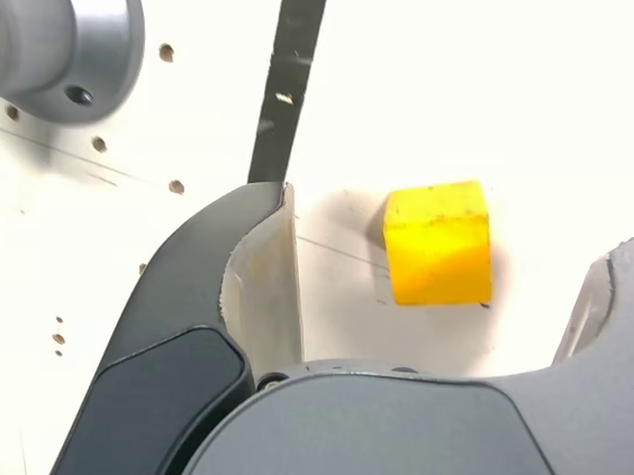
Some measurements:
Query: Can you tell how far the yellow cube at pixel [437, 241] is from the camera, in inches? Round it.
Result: 7 inches, roughly.
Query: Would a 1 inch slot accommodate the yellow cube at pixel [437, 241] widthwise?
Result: nope
